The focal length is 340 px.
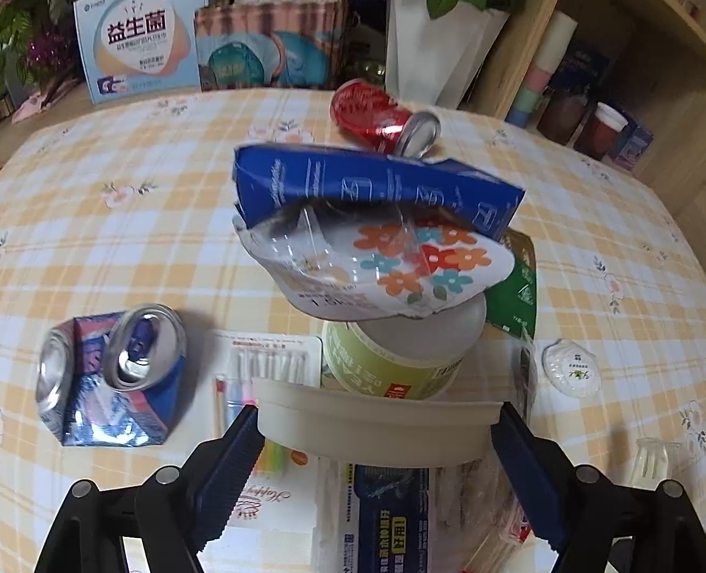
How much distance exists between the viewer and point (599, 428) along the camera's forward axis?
0.585ft

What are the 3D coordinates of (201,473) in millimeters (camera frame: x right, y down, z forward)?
(-39, 45, 68)

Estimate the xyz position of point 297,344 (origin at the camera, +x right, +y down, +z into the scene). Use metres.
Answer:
(-0.033, 0.033, 0.192)

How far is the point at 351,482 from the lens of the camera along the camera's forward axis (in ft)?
0.420

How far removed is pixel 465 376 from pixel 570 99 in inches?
22.00

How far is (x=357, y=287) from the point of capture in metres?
0.139

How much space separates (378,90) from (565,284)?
0.262m

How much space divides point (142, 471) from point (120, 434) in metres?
0.024

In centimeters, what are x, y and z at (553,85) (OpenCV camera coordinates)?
(44.0, -47.3, 56.5)

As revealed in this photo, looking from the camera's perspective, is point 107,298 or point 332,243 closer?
point 332,243

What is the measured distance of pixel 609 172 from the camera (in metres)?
0.434

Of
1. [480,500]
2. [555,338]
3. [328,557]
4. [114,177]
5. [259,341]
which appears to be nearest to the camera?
[328,557]

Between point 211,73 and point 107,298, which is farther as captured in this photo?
point 211,73

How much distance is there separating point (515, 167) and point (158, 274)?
0.377 meters

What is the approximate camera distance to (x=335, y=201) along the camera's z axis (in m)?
0.153

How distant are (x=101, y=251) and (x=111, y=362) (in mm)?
119

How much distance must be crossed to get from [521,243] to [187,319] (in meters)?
0.258

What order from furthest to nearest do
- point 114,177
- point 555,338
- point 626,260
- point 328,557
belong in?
point 626,260, point 114,177, point 555,338, point 328,557

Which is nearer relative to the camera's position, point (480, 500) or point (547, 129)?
point (480, 500)

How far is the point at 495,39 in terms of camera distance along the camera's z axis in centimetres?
37.2

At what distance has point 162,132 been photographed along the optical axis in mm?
310

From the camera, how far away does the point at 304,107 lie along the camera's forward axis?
0.356 metres

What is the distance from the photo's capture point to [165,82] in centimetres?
43.1
